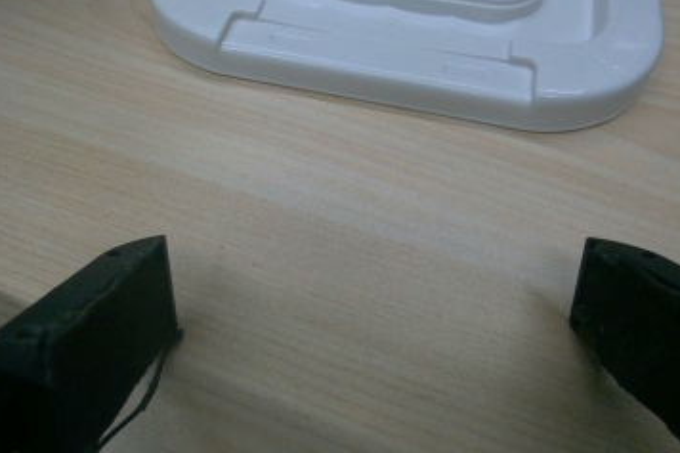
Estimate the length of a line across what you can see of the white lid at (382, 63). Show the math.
Real size ~ 13.9 cm
Edges: (193, 63), (654, 63)
Size in pixels = 654 - 193 = 461 px
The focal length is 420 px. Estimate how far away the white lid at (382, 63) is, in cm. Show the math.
Distance = focal length * real size / size in pixels = 420 * 13.9 / 461 = 12.7 cm
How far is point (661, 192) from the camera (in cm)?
11.4
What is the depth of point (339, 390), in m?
0.091
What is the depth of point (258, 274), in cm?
10.3
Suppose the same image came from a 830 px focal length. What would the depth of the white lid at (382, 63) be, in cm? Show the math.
Distance = focal length * real size / size in pixels = 830 * 13.9 / 461 = 25.0 cm
